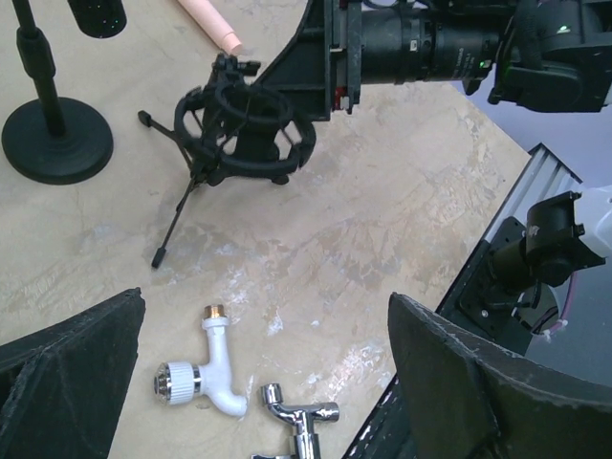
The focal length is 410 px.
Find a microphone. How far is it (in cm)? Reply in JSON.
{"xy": [98, 28], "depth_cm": 32.0}
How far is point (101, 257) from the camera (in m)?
0.424
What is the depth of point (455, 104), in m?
0.717
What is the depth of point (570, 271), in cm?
46.4
